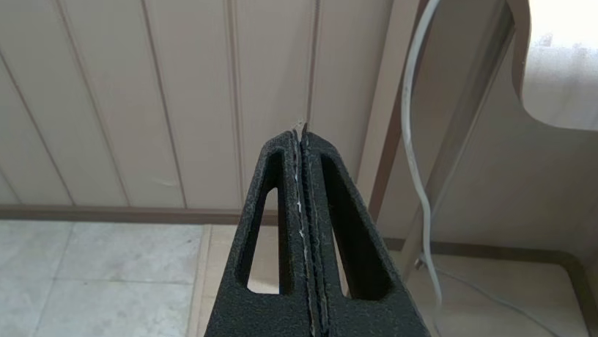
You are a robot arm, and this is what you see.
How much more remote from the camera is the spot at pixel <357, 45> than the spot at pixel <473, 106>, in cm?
26.0
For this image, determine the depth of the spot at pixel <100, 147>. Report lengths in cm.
81.1
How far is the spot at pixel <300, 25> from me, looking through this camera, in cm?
64.9
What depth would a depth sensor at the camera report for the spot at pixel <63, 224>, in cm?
93.6
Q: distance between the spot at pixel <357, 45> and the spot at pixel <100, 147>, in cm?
47.4
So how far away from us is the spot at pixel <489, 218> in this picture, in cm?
90.4
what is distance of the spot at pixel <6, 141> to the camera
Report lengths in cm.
79.2
